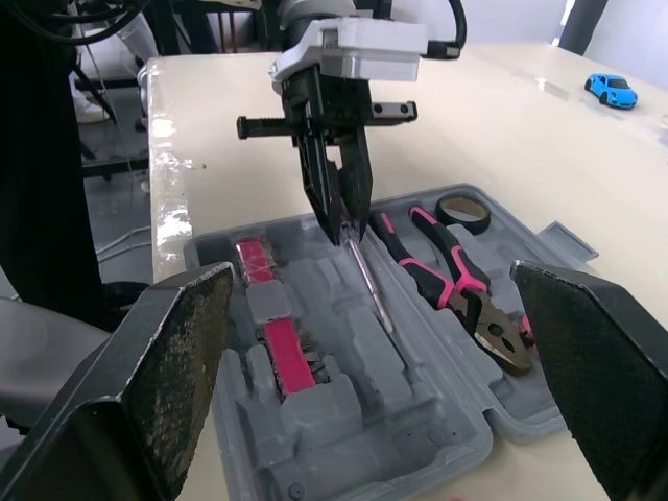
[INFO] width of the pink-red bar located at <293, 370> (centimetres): 1.5
